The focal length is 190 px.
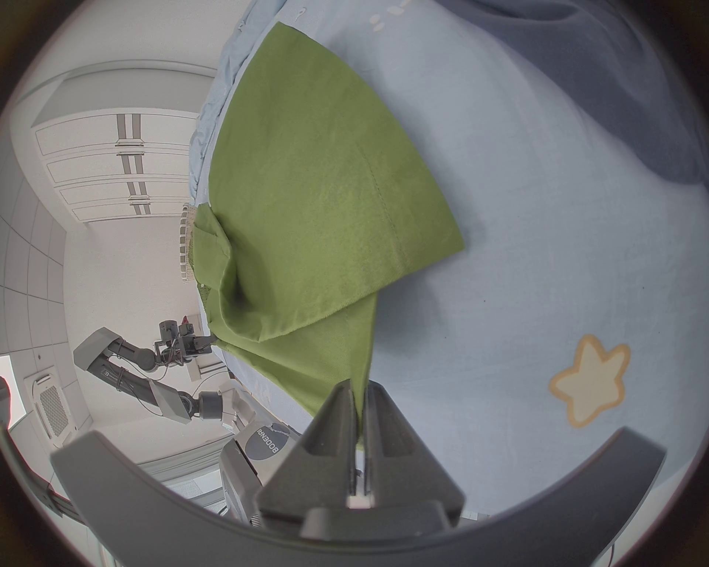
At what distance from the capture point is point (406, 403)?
96 millimetres

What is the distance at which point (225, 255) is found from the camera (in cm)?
20.0

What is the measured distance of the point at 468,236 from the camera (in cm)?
6.6

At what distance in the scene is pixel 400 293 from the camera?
0.092 metres

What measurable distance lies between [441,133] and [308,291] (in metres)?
0.112

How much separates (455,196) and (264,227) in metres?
0.149

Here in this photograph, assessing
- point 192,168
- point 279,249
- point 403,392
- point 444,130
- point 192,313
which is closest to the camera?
point 444,130

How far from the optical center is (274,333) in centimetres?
14.2

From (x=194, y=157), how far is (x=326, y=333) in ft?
3.840

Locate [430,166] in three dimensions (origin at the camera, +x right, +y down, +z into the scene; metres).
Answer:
(0.033, -0.051, 0.071)

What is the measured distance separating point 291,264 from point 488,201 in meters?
0.123

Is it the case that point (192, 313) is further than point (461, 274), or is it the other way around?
point (192, 313)

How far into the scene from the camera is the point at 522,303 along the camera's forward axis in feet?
0.176

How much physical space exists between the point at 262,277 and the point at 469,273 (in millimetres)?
162

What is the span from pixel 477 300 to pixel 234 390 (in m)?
0.588

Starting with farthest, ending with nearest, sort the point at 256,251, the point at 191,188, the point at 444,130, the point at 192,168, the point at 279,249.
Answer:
the point at 191,188, the point at 192,168, the point at 256,251, the point at 279,249, the point at 444,130

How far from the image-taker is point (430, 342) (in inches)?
3.28

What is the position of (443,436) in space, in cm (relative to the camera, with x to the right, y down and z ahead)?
(5.0, 8.6, 8.4)

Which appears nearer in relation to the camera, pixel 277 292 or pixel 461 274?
pixel 461 274

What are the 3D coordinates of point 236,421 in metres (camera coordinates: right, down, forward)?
(-0.292, 0.342, 0.367)

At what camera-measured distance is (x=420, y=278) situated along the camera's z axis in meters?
0.084

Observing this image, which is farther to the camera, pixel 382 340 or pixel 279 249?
pixel 279 249

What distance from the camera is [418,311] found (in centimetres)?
8.6
